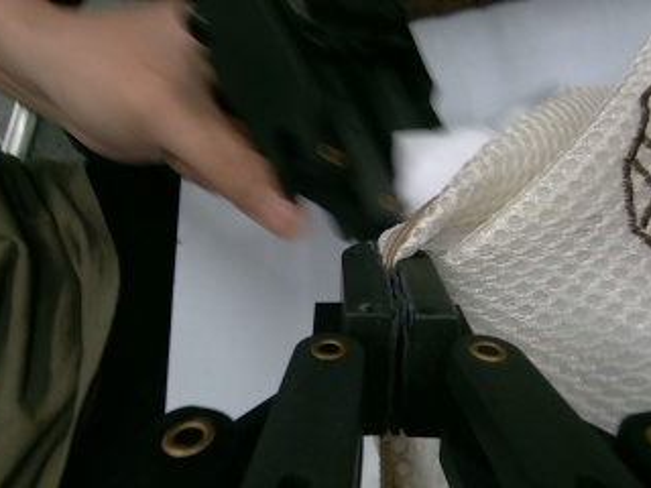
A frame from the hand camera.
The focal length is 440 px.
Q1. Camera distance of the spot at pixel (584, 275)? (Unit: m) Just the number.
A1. 0.138

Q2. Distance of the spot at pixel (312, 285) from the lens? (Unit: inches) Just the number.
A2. 9.9

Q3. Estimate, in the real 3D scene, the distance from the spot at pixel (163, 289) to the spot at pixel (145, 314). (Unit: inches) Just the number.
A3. 0.9

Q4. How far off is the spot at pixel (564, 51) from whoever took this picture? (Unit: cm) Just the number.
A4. 29.4

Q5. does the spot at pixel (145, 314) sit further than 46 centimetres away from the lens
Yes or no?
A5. no

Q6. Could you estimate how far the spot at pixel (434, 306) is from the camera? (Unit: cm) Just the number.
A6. 8.2

